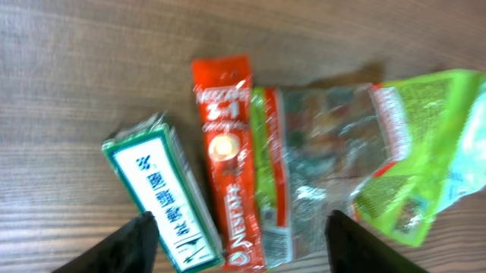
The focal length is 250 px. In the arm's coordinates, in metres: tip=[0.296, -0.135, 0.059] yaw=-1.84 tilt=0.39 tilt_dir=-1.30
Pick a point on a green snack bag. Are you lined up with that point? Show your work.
Green snack bag: pixel (422, 103)
Where the gripper would land: (208, 166)
Offset right in the picture ≈ 0.137 m
Offset up in the picture ≈ 0.039 m
Picture right, in the arm's axes = (cos(yaw), sin(yaw)) = (cos(-1.84), sin(-1.84)) = (-0.266, -0.964)
Picture up, in the arm's axes = (-sin(yaw), cos(yaw)) = (0.964, -0.266)
Move = offset right × picture right + offset up × picture up = 0.137 × (-0.266, -0.964) + 0.039 × (0.964, -0.266) = (0.001, -0.142) m
Target = tip + move = (0.296, -0.135) + (0.001, -0.142) = (0.297, -0.277) m
Length of the move = √(0.001² + (-0.142)²) = 0.142 m
Lined up (within 0.02 m)? 0.142 ≥ 0.02, so no
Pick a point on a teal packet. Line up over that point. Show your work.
Teal packet: pixel (142, 150)
Where the gripper would land: (208, 166)
Offset right in the picture ≈ -0.036 m
Offset up in the picture ≈ 0.020 m
Picture right, in the arm's axes = (cos(yaw), sin(yaw)) = (cos(-1.84), sin(-1.84)) = (-0.266, -0.964)
Picture up, in the arm's axes = (-sin(yaw), cos(yaw)) = (0.964, -0.266)
Move = offset right × picture right + offset up × picture up = -0.036 × (-0.266, -0.964) + 0.020 × (0.964, -0.266) = (0.029, 0.029) m
Target = tip + move = (0.296, -0.135) + (0.029, 0.029) = (0.325, -0.106) m
Length of the move = √(0.029² + 0.029²) = 0.041 m
Lined up already (within 0.02 m)? 0.041 ≥ 0.02, so no
